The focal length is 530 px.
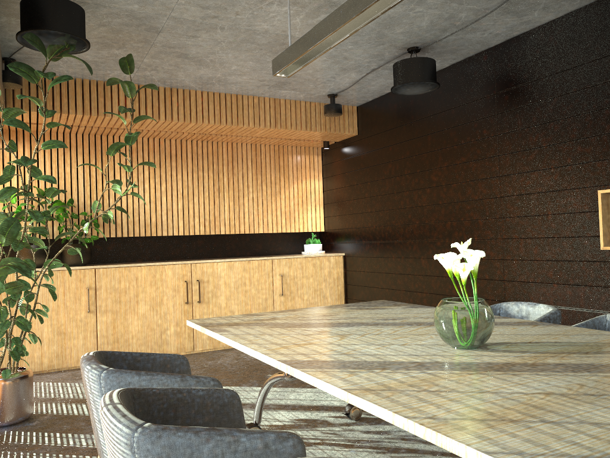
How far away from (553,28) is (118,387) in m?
4.85

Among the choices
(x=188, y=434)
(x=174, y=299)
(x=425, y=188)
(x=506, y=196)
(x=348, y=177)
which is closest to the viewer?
(x=188, y=434)

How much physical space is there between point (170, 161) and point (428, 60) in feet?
13.4

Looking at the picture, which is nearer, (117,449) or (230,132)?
(117,449)

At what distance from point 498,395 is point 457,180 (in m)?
4.58

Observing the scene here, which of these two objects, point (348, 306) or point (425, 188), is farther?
point (425, 188)

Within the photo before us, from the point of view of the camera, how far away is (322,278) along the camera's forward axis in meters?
8.22

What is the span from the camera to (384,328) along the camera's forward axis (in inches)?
129

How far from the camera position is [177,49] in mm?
5418

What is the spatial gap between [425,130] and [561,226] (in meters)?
2.26

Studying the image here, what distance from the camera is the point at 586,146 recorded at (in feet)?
15.5

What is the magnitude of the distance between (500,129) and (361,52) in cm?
169

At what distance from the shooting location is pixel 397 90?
5631 millimetres

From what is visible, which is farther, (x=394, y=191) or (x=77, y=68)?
(x=394, y=191)

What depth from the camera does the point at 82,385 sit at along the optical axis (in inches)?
227

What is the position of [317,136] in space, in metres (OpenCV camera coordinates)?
(0.19, -1.40, 8.02)

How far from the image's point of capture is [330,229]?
8.77 metres

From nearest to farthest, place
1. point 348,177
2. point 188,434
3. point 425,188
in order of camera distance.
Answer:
point 188,434 → point 425,188 → point 348,177

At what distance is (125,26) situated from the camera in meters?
4.80

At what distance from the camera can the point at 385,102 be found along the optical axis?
24.2ft

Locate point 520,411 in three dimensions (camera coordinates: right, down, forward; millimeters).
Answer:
(684, 576, 1673)

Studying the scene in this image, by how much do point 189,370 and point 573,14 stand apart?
14.8 ft

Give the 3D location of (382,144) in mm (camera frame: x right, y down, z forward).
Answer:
(1087, -1196, 7444)
